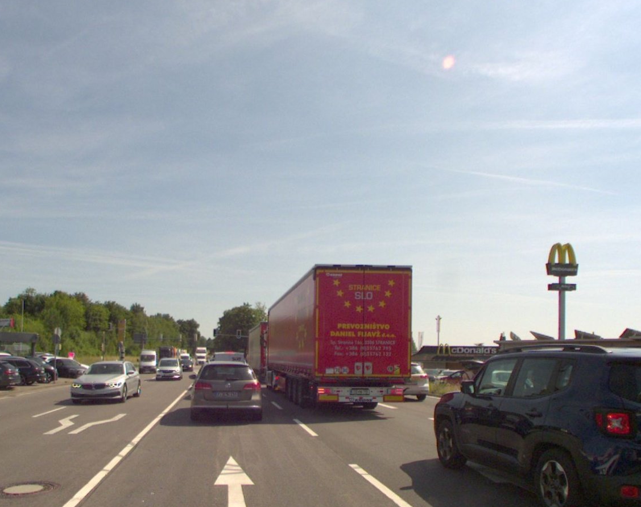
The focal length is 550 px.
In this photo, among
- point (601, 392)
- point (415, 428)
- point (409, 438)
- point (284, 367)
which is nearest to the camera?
point (601, 392)

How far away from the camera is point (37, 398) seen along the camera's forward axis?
19436 mm

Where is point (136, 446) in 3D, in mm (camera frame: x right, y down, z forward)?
(-3070, 3121, 8505)

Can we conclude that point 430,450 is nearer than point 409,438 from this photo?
Yes

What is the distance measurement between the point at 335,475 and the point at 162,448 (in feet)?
10.6

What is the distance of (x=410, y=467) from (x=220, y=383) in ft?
19.8

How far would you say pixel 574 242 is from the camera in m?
59.0

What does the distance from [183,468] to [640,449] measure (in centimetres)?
511

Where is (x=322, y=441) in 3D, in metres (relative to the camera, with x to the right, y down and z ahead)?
(0.03, 3.29, 9.61)

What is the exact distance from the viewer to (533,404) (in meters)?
5.89

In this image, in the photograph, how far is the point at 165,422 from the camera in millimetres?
12049

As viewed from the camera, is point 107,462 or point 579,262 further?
point 579,262

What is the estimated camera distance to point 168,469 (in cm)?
685

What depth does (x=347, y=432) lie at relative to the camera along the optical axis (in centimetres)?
1118

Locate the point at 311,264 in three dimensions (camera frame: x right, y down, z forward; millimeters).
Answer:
(-306, 297, 14902)

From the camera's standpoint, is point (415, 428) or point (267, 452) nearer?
point (267, 452)

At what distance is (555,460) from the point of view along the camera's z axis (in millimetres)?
5394

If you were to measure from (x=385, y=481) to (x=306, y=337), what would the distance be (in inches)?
362

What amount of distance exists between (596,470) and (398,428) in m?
7.25

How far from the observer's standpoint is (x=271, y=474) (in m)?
6.74

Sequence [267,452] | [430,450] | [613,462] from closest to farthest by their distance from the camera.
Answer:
[613,462]
[267,452]
[430,450]

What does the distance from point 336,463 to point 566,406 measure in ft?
11.1

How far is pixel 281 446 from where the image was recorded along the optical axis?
8972 mm
